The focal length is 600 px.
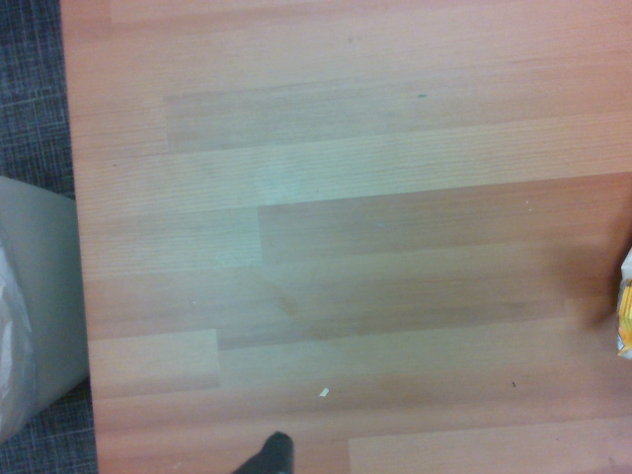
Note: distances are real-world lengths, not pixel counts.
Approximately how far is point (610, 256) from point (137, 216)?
0.341 meters

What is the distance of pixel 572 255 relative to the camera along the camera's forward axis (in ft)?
1.419

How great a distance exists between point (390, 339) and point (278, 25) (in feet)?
0.794

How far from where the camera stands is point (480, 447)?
43.2 centimetres

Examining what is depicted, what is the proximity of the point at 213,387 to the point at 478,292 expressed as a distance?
8.00 inches

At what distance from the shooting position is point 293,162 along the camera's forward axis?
0.436m

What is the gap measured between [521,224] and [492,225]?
21mm

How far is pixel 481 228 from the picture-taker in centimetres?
43.5

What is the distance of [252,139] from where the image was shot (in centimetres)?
43.5

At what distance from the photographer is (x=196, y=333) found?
0.435 metres

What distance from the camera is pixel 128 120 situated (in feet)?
1.430

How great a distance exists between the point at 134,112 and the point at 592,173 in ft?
1.084

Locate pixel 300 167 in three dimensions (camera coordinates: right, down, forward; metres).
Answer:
(-0.012, -0.047, 0.436)

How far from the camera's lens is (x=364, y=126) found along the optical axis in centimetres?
43.8

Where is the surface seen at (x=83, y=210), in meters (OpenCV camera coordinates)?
(-0.170, -0.015, 0.438)

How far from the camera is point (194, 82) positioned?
435 mm

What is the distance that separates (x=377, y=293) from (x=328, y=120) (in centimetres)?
13.1

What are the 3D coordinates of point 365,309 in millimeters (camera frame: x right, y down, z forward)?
(35, 57, 434)
